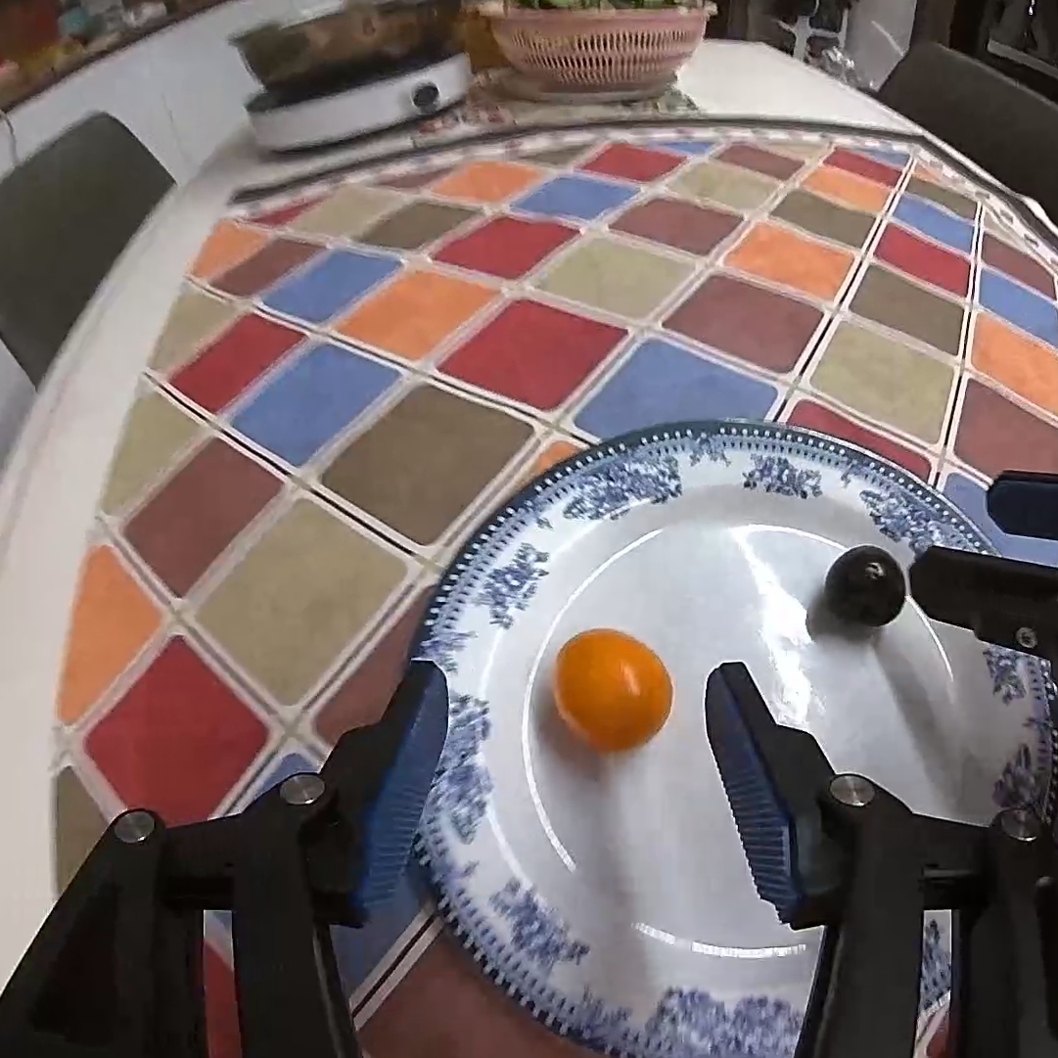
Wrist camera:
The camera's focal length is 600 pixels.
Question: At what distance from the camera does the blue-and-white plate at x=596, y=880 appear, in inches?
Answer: About 5.7 inches.

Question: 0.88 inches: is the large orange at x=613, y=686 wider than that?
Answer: yes

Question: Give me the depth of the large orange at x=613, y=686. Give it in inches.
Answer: The depth is 6.1 inches.

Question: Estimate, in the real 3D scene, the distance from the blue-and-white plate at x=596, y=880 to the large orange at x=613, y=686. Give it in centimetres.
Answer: I get 5.6 centimetres.

